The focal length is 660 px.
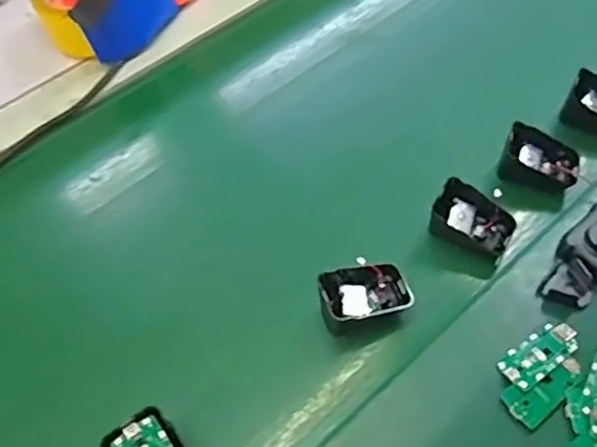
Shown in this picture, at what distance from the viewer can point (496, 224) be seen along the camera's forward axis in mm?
541

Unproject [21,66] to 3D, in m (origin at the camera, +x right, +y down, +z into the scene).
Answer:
(-0.279, -0.160, 0.717)

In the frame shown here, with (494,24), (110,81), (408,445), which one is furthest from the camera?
(494,24)

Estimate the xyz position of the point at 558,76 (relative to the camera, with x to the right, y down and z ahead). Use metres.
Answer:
(0.342, -0.192, 0.837)

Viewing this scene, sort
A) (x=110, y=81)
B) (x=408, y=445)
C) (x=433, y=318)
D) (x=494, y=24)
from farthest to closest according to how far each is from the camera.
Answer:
(x=494, y=24) > (x=110, y=81) > (x=433, y=318) > (x=408, y=445)

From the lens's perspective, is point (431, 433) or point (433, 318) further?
point (433, 318)

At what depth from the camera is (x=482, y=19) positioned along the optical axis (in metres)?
0.871

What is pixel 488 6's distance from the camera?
867 mm

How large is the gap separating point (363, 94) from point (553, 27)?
0.260 meters

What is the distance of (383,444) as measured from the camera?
1.462 feet

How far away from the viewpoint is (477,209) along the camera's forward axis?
0.548 metres

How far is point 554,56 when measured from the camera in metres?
0.836

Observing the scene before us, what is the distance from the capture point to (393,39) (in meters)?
0.889

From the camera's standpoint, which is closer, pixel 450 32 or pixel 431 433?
pixel 431 433

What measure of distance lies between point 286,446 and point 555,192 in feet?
1.069

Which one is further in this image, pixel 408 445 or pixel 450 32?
pixel 450 32

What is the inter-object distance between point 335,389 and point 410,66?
0.545 metres

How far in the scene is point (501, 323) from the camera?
1.629 feet

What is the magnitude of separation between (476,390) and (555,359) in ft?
0.209

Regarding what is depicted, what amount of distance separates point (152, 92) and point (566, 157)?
0.460 metres

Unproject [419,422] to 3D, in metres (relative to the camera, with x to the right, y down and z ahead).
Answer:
(0.087, 0.141, 0.453)

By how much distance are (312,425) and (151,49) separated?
0.442 meters

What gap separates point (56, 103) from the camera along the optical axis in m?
0.663
